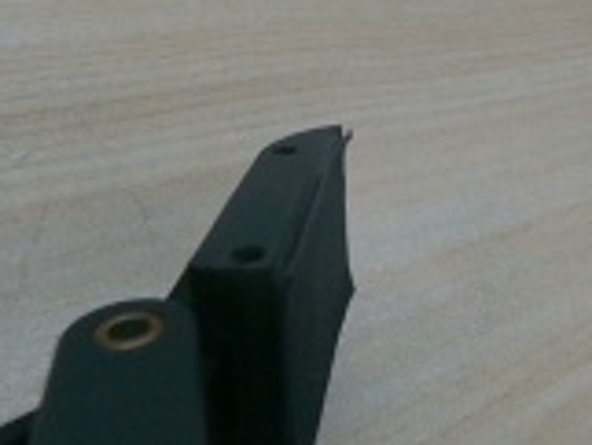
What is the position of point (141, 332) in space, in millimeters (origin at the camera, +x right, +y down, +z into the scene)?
(-12, 9, 71)

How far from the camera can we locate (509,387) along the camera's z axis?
0.426 feet

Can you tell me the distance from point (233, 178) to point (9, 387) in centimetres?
4.5

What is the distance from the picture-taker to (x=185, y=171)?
0.438 ft

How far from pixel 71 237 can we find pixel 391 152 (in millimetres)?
58

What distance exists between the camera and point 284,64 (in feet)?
0.500

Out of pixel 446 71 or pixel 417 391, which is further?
pixel 446 71

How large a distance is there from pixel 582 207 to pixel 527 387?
0.150ft

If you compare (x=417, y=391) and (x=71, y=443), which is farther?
(x=417, y=391)

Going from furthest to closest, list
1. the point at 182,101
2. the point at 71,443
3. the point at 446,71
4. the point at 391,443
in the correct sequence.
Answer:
the point at 446,71
the point at 182,101
the point at 391,443
the point at 71,443

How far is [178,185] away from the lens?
5.18 inches

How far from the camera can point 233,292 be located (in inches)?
2.86

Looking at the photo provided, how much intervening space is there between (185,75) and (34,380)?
57 mm

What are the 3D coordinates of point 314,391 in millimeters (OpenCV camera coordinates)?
(2, 17, 85)

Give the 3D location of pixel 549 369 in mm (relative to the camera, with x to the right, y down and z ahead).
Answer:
(43, 25, 134)

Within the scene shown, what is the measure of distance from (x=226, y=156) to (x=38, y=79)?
0.031 metres

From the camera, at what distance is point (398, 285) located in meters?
0.134

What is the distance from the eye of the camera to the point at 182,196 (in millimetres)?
131

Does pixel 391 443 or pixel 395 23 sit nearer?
pixel 391 443

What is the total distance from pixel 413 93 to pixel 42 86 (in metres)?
0.068

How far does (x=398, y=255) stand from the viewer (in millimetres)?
137

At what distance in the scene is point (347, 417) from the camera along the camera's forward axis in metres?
0.119

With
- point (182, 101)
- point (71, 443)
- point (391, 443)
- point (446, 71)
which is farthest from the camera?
point (446, 71)
